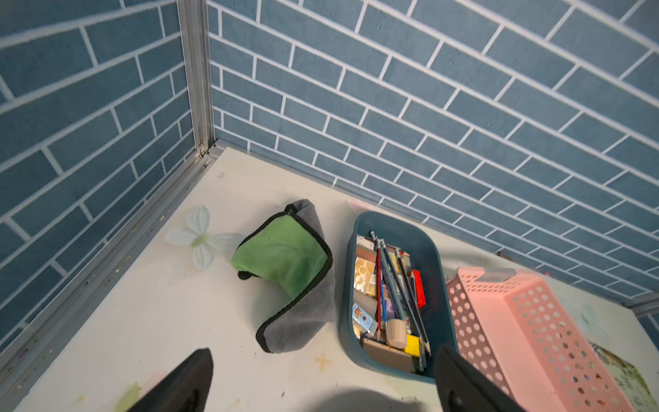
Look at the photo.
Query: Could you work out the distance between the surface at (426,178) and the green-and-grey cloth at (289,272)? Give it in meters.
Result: 0.355 meters
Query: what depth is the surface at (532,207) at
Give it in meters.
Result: 0.494 meters
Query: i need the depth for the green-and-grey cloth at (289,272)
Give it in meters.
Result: 0.336 meters
